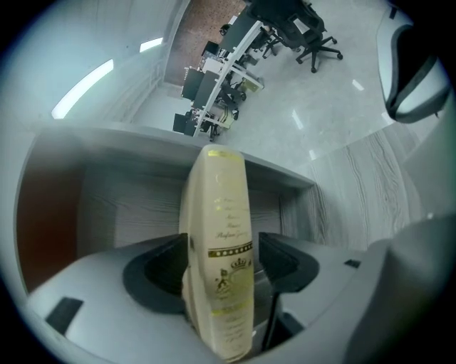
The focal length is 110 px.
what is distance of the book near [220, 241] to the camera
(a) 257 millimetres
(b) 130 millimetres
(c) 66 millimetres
(c)
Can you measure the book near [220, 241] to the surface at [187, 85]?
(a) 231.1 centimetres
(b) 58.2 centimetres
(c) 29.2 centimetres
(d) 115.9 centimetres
(a)
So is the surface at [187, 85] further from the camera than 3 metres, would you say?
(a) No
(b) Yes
(a)
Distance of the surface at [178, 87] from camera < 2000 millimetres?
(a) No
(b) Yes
(a)
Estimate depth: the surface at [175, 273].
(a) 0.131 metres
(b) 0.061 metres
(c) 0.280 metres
(b)
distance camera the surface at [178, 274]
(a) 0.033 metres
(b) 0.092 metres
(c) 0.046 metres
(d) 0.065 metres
(d)
